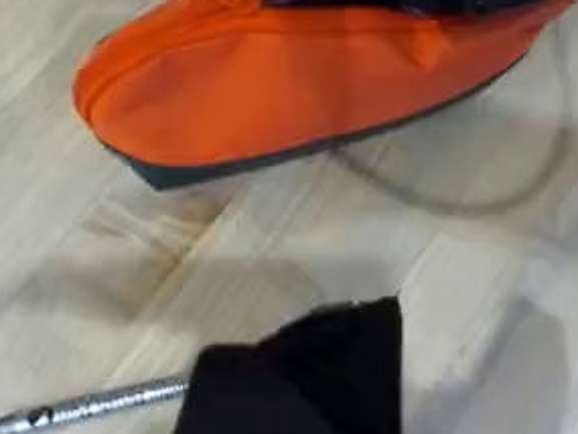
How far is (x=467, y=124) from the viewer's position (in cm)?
38.8

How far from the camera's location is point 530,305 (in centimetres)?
37.7

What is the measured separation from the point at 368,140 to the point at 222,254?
9.4 cm

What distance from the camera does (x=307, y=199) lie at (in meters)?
0.375

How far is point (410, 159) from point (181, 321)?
0.462 ft

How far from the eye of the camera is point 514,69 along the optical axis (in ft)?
1.298

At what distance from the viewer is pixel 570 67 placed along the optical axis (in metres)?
0.399

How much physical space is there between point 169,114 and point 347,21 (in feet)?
0.264

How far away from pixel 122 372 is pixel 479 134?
0.706ft

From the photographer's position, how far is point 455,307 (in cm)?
37.3

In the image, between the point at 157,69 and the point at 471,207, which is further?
the point at 471,207

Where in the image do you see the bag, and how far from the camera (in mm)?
(291, 61), 295 mm

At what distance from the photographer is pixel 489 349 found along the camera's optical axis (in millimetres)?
371

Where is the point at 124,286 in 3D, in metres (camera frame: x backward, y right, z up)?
(-0.361, -0.075, -0.033)

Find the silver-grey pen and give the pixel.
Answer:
(88, 410)

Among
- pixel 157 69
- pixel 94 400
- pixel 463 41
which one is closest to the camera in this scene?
pixel 157 69

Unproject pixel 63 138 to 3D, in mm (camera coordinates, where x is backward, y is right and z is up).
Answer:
(-369, -103, 36)

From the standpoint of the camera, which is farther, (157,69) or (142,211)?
(142,211)

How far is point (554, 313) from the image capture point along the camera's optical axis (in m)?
0.377
